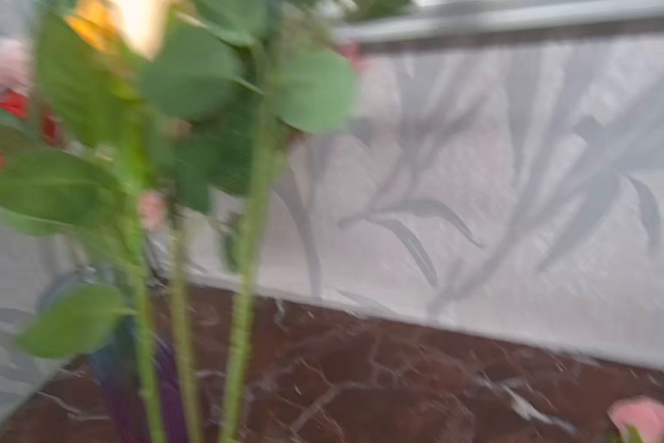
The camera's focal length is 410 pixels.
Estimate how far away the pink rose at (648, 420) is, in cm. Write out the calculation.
Real size ≈ 4.3 cm
Opposite edges: (642, 442), (654, 400)
Apparent size = √((654 − 642)² + (442 − 400)²) = 44 px
Distance = focal length × real size ÷ apparent size = 410 × 4.3 ÷ 44 = 40.1 cm
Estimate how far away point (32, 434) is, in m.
0.558
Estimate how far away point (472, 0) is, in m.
0.388
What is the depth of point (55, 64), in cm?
18.9
